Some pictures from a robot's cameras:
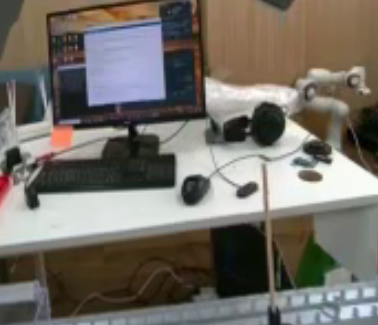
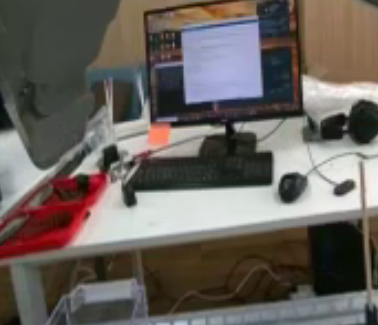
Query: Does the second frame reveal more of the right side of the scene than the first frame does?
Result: no
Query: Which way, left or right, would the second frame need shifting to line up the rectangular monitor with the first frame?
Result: left
